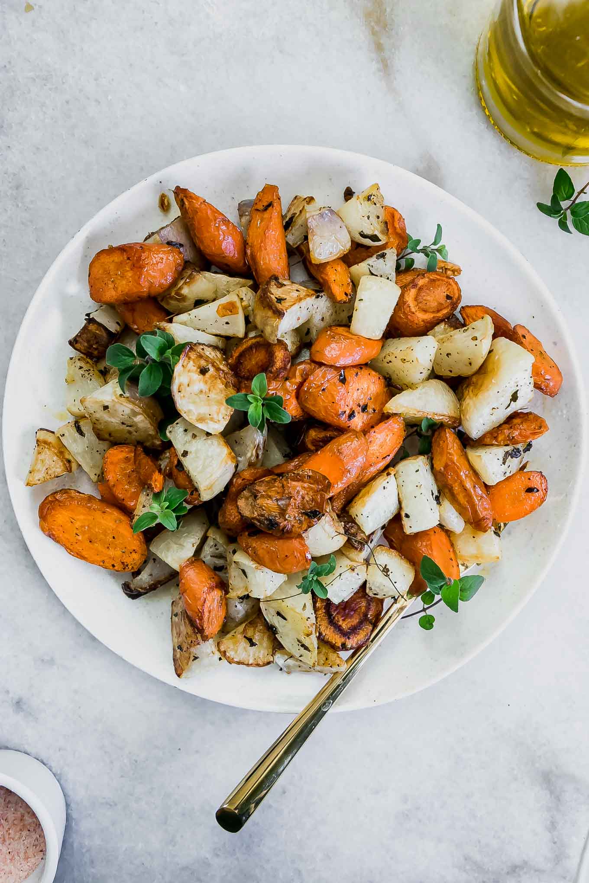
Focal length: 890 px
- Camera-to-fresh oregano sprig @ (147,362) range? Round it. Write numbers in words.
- Forty-one centimetres.
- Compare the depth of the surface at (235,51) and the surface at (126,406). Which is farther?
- The surface at (235,51).
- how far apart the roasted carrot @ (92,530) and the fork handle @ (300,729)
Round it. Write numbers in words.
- Fourteen centimetres.
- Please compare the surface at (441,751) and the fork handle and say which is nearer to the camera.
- The fork handle.
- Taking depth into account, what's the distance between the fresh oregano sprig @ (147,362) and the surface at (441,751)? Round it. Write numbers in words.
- Twenty-nine centimetres.
